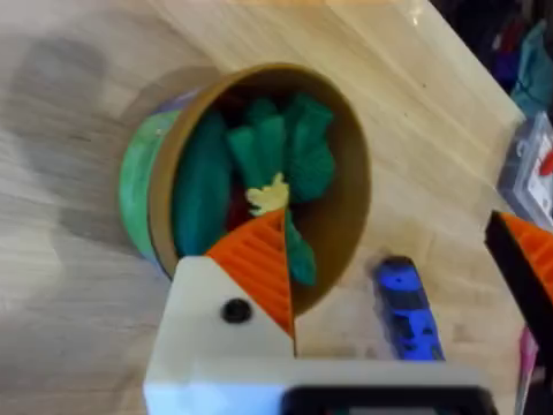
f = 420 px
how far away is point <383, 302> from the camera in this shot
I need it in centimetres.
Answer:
45.7
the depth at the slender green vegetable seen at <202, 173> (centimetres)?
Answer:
19.4
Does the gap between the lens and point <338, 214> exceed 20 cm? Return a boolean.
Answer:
True
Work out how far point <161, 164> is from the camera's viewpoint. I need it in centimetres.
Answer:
18.1
